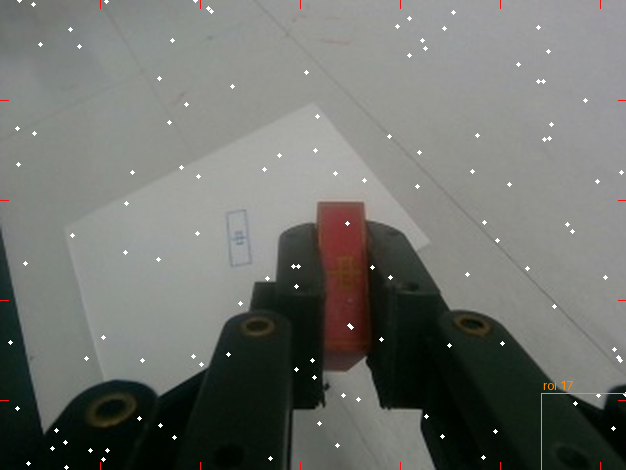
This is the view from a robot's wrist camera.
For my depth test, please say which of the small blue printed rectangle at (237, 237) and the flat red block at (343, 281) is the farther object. the small blue printed rectangle
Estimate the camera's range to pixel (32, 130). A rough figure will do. about 254 millimeters
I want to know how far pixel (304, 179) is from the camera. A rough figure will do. about 212 millimeters
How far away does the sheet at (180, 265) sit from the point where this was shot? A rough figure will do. about 196 millimeters
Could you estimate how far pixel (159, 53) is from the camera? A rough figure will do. about 276 millimeters
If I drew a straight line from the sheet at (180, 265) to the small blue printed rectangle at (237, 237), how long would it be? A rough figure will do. about 29 millimeters
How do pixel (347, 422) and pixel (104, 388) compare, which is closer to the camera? pixel (104, 388)
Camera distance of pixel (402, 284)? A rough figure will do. about 78 millimeters
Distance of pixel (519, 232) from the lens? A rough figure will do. about 186 millimeters
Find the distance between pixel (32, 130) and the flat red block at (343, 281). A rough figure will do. about 251 millimeters
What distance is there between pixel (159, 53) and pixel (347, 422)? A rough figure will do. about 250 millimeters
